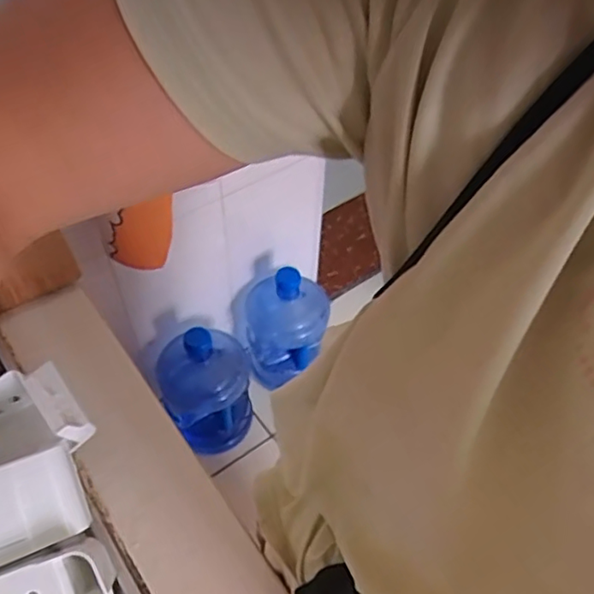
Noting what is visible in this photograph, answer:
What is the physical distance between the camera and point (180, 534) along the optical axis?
0.589 metres

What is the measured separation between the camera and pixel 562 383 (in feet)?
0.602

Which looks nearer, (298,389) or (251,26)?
(251,26)

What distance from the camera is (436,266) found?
0.652ft

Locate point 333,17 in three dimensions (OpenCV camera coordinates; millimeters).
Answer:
(11, -83, 175)

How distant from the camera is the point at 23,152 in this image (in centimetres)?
20.0

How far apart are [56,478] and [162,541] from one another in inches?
5.26

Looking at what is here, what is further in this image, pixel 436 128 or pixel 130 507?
pixel 130 507

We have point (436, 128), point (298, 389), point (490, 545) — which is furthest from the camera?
point (298, 389)

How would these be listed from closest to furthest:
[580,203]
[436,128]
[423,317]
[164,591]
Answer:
[580,203]
[436,128]
[423,317]
[164,591]

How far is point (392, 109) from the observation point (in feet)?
0.610

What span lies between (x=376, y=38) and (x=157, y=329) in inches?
45.35

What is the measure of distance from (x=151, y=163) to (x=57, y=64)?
42mm

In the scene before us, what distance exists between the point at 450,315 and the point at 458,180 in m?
0.046

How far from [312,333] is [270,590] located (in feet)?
2.512

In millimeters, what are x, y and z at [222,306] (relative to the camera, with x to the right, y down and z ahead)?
(-171, 23, 1361)

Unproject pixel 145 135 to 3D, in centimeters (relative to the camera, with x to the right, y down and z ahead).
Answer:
(-5.1, -5.4, 19.9)

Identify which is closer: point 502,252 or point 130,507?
point 502,252

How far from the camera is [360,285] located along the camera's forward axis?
170.1cm

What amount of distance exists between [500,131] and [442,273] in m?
0.049

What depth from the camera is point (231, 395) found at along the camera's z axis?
4.049 ft

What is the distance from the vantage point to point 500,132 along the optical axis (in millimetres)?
173

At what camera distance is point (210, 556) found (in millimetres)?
576
